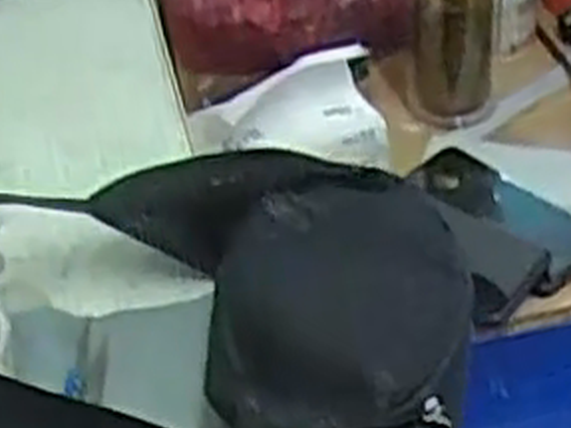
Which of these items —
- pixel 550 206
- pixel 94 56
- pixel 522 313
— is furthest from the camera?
pixel 550 206

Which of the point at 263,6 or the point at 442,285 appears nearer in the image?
the point at 442,285

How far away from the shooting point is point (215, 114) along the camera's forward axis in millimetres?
909

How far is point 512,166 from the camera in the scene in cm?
100.4

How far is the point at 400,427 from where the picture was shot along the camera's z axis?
0.434 metres

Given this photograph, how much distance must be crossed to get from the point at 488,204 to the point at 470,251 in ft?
0.328

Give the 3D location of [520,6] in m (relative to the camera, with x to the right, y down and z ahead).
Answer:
(0.203, -0.179, 1.085)

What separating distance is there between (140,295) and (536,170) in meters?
0.507

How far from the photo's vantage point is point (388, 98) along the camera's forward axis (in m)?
1.081

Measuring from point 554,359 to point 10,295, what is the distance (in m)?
0.572

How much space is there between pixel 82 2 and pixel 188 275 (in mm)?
249

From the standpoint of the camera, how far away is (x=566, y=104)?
1048 millimetres

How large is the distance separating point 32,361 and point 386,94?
24.88 inches

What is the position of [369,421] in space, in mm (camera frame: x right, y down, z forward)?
(28, 70, 427)

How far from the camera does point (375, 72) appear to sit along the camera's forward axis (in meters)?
1.090

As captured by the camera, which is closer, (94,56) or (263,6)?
(94,56)

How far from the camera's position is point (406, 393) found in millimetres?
440

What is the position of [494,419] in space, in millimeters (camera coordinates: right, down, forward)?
(171, 168, 1023)

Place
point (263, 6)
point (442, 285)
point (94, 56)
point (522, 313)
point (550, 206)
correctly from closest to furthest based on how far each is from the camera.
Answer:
point (442, 285) < point (94, 56) < point (522, 313) < point (550, 206) < point (263, 6)

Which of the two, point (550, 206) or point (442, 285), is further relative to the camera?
point (550, 206)

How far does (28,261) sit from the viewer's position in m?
0.589

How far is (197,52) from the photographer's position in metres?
1.055
